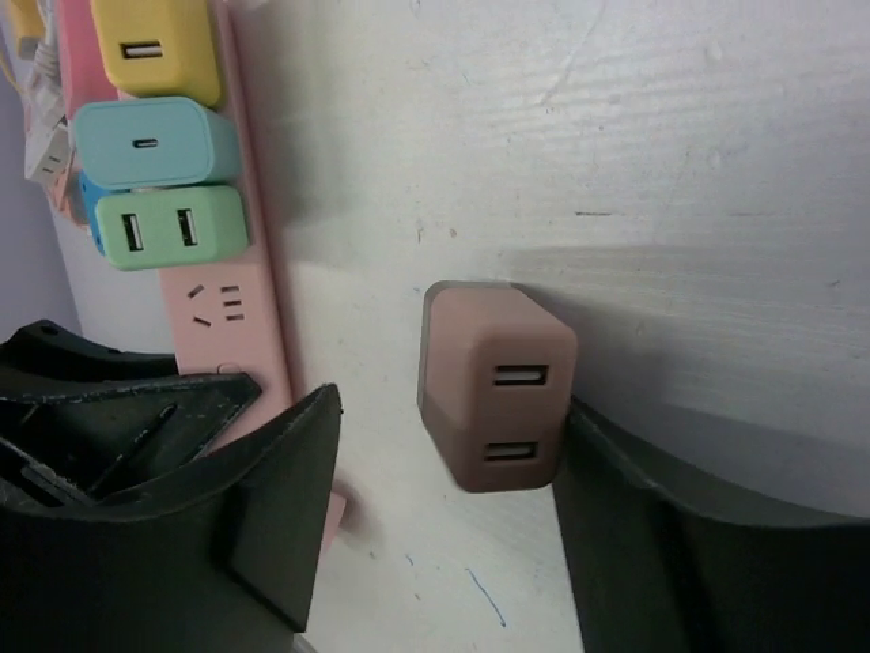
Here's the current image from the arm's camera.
Input: If the yellow charger located at [154, 48] is to end up where the brown USB plug located at [496, 388] is now, must it go right or left in the camera view?
Output: right
Input: A curtain drawn across the picture starting from the left side would cover which first, the brown USB plug located at [496, 388] or the yellow charger located at [154, 48]?
Output: the yellow charger
